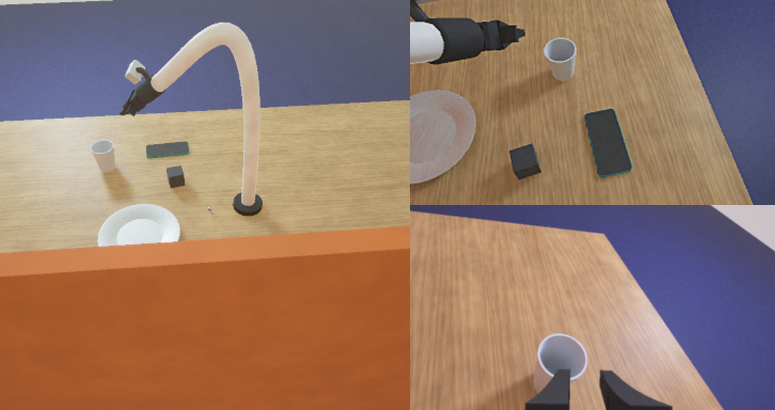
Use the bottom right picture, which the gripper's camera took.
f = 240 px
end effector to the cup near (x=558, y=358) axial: 26 cm
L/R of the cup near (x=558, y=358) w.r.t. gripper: Left
